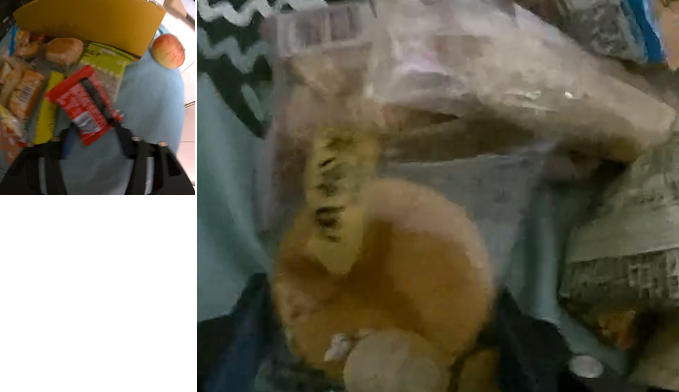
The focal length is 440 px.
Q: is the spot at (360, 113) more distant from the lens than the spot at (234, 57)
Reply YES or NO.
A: NO
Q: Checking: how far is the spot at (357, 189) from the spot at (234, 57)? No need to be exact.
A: 10 centimetres
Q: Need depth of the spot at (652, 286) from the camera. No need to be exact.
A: 10 centimetres
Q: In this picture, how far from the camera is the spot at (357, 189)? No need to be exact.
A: 10 centimetres
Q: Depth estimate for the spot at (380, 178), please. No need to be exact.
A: 10 centimetres
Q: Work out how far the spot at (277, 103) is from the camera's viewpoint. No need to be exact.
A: 13 centimetres
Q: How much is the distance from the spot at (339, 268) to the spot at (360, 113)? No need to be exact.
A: 4 centimetres
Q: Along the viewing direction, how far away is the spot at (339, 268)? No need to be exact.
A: 10 centimetres
